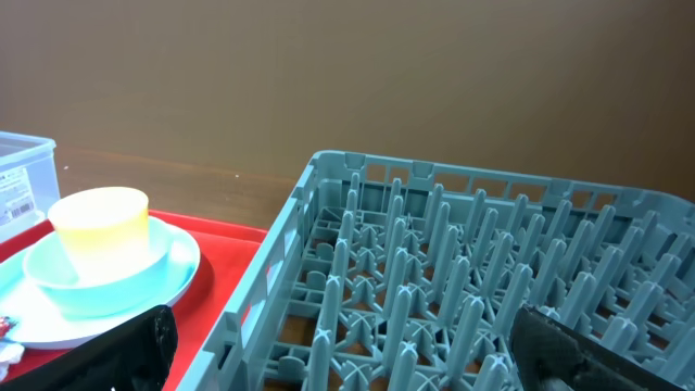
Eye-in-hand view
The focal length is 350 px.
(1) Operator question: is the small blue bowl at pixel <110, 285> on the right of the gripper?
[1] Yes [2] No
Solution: [2]
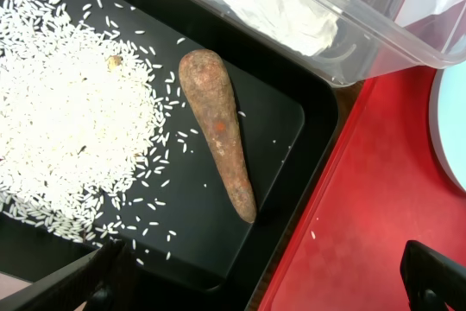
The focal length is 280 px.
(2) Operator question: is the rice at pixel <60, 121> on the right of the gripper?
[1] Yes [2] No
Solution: [2]
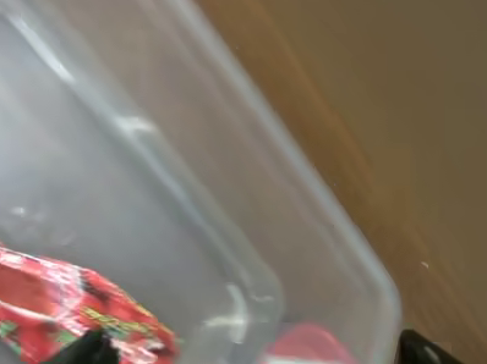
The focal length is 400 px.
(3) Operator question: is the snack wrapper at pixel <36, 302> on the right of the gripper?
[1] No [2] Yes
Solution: [1]
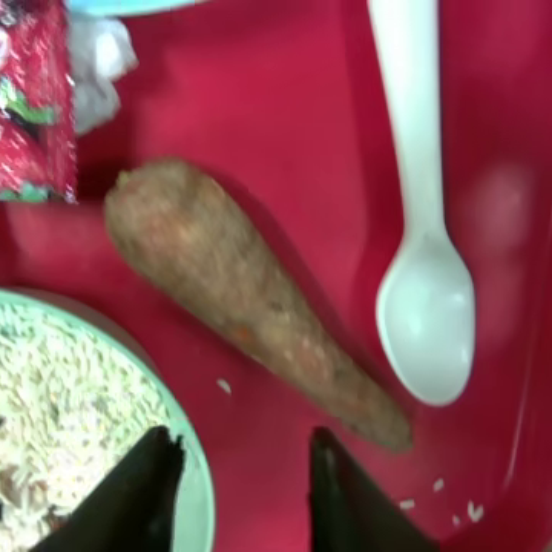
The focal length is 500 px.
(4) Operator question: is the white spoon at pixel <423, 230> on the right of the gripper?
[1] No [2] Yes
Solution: [2]
